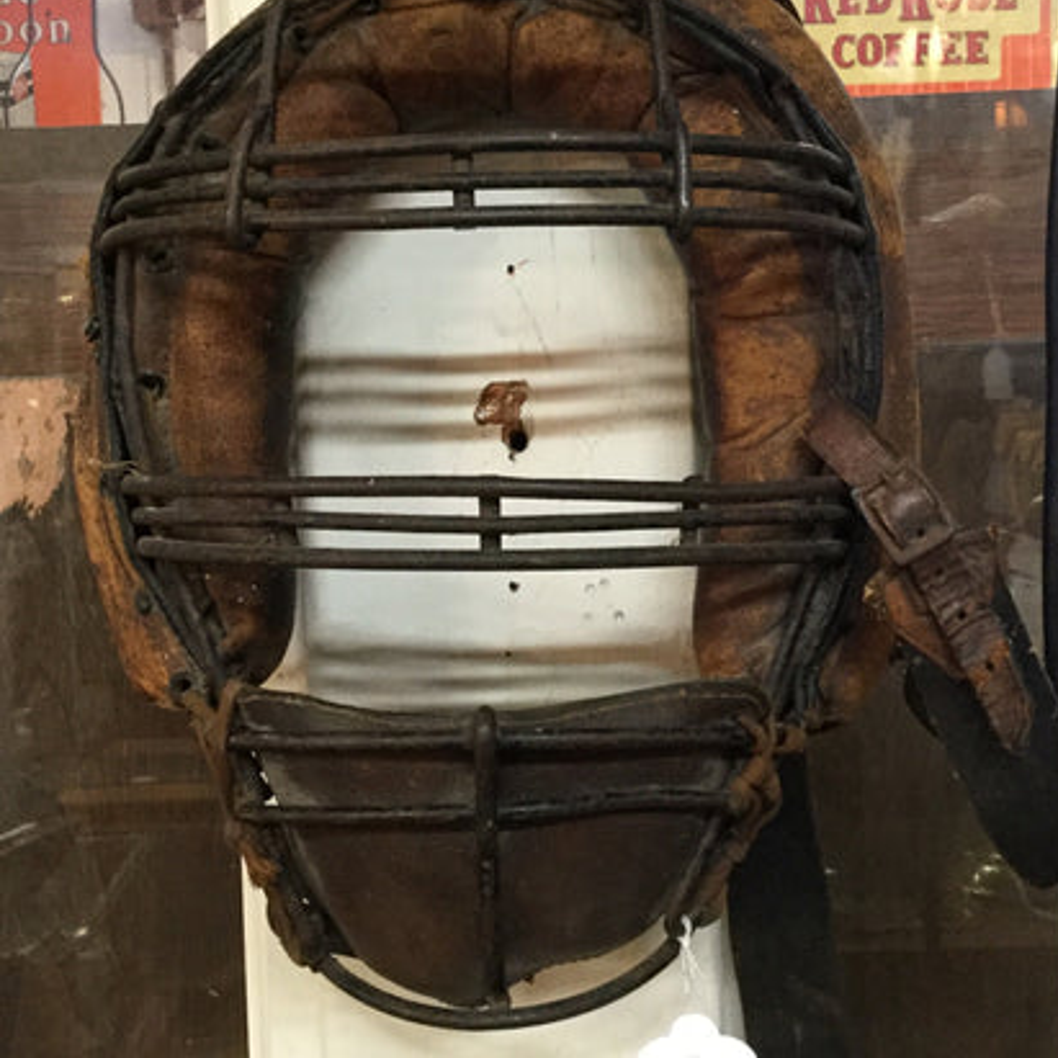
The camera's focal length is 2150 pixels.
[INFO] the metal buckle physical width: 2.3 centimetres
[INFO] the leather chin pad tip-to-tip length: 13.8 centimetres
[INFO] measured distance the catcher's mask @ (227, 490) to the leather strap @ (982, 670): 19.9 centimetres
